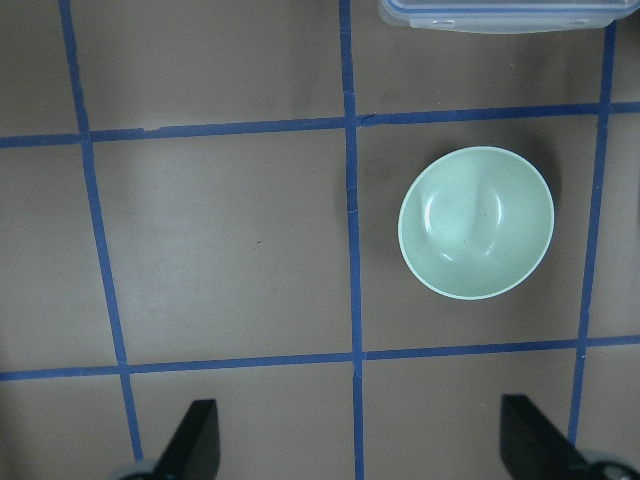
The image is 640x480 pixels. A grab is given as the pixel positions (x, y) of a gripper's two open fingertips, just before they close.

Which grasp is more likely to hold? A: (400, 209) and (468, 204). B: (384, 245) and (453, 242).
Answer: B

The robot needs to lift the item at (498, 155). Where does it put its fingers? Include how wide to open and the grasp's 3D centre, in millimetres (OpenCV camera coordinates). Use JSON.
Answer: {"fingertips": [[475, 225], [554, 238]], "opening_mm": 76, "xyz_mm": [178, -8, 429]}

